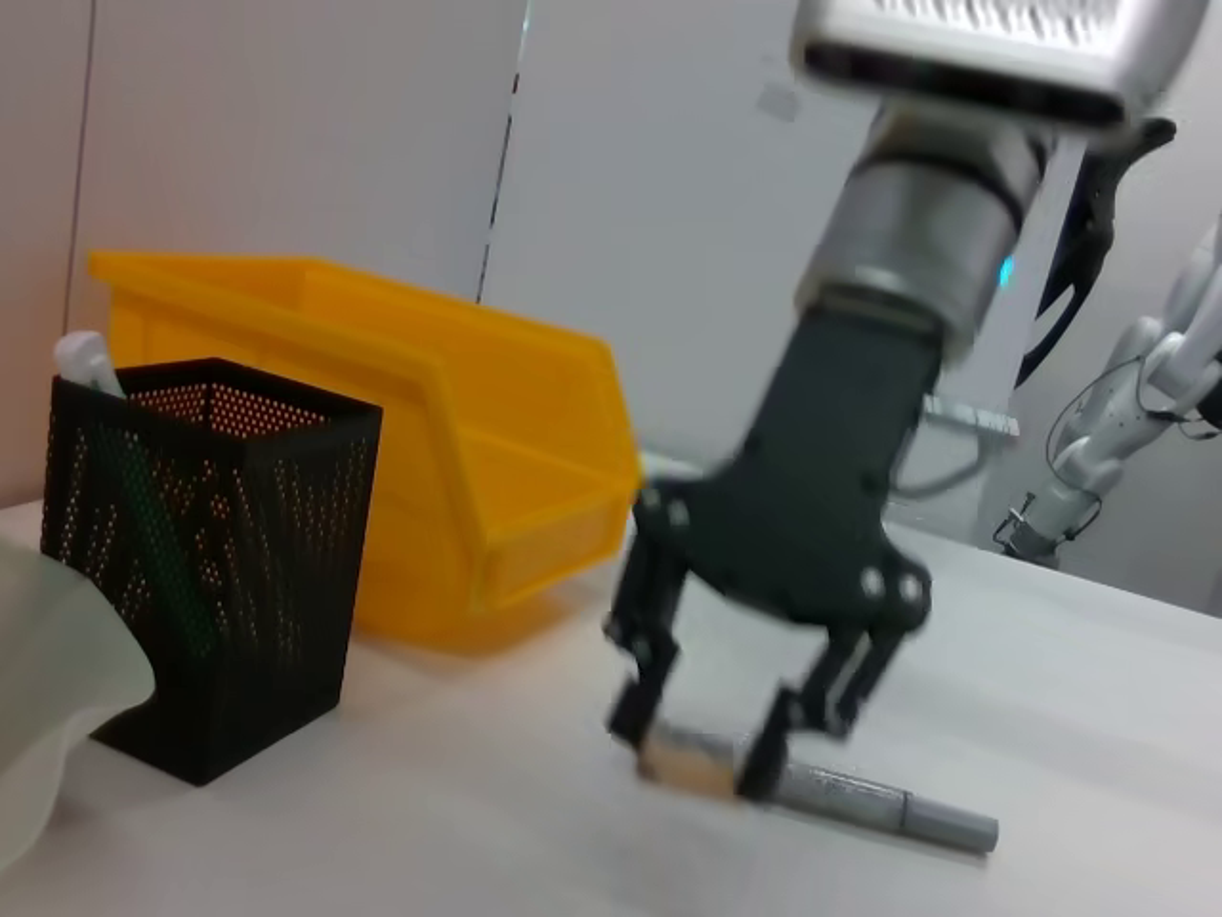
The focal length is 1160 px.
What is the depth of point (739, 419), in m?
0.865
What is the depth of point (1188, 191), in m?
2.292
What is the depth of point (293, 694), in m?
0.383
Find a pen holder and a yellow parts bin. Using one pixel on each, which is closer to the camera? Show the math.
Pen holder: at (210, 495), depth ~ 33.0 cm
Yellow parts bin: at (506, 478), depth ~ 56.5 cm
Compare the depths: 33.0 < 56.5
Closer to the camera: pen holder
